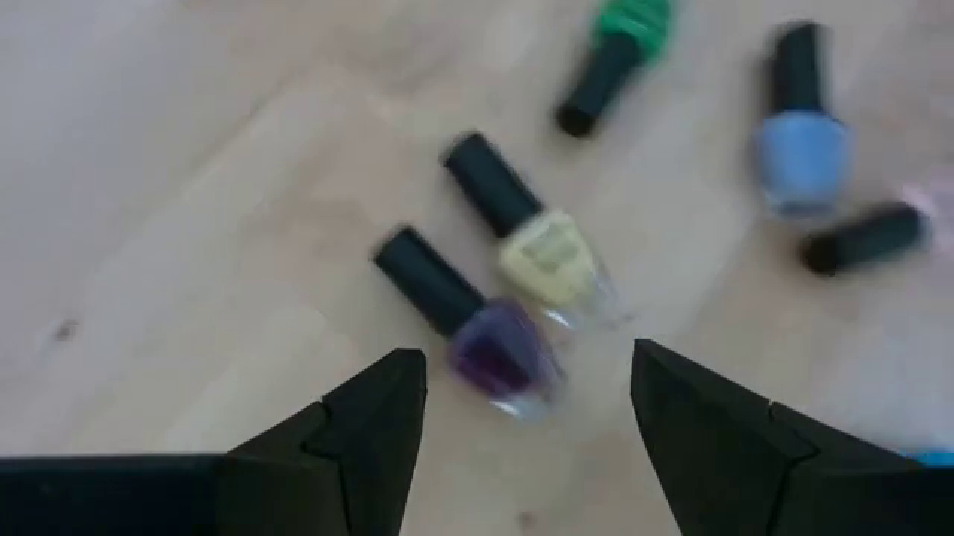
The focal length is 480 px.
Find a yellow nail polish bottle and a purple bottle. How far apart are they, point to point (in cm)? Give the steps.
Yellow nail polish bottle: at (552, 265), depth: about 13.6 cm
Purple bottle: at (501, 355), depth: about 12.0 cm
Difference in the image plane: about 2.7 cm
Depth difference = 13.6 - 12.0 = 1.6 cm
Straight-line distance = sqrt(difference in the image plane^2 + depth difference^2) = sqrt(2.7^2 + 1.6^2) = 3.1 cm
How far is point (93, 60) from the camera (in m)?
0.14
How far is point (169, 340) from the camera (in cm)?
13.0
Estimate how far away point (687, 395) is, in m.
0.08
